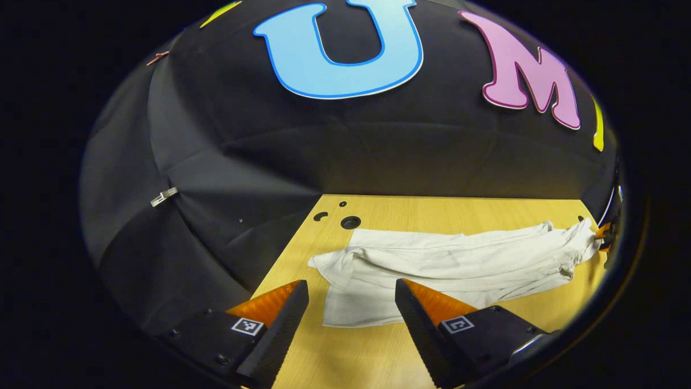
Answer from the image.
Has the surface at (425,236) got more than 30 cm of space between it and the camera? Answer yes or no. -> Yes
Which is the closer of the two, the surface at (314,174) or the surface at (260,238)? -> surface at (314,174)
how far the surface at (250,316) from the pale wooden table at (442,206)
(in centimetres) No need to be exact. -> 51
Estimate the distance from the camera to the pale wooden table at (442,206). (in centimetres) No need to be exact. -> 46
